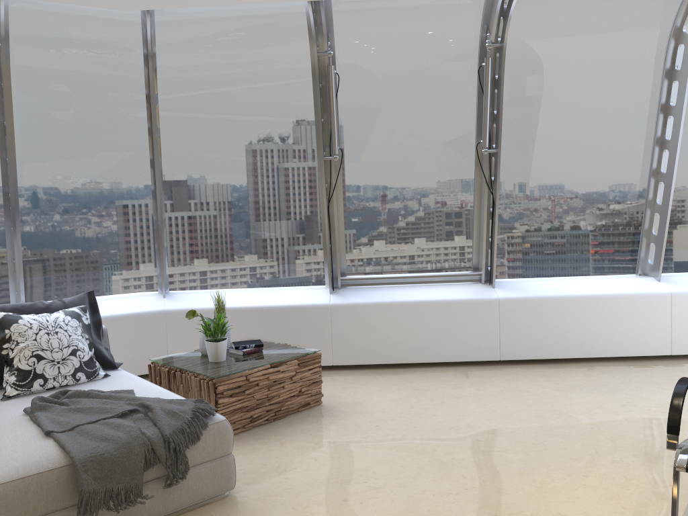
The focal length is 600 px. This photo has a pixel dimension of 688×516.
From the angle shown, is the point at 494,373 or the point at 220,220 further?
the point at 220,220

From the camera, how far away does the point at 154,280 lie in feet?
19.6

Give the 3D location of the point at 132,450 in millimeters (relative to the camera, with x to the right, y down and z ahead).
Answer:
(-956, 871, 2696)

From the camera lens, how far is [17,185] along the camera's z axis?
5071mm

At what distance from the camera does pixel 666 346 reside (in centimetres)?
540

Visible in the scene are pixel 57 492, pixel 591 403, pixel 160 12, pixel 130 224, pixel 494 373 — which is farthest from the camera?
pixel 130 224

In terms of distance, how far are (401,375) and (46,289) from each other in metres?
3.35

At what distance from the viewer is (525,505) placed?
2891mm

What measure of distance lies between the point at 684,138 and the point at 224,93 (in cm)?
418

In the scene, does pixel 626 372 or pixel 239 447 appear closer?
pixel 239 447

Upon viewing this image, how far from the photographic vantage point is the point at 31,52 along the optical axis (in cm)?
479

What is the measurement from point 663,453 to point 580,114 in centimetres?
310

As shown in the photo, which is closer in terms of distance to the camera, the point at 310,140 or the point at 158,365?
the point at 158,365

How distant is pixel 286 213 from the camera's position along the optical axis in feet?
18.9

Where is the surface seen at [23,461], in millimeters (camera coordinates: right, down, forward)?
(-1383, 876, 2568)

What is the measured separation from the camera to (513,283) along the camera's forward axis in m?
5.68

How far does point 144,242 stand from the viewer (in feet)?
19.1

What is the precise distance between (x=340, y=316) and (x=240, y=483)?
2.40 m

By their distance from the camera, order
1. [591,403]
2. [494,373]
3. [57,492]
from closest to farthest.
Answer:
[57,492]
[591,403]
[494,373]

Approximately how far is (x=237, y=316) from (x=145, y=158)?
5.58 feet

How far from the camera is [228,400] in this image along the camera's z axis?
3946mm

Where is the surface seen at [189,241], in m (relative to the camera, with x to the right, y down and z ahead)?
(-1.53, -0.16, 5.87)

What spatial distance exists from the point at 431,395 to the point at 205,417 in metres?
2.15
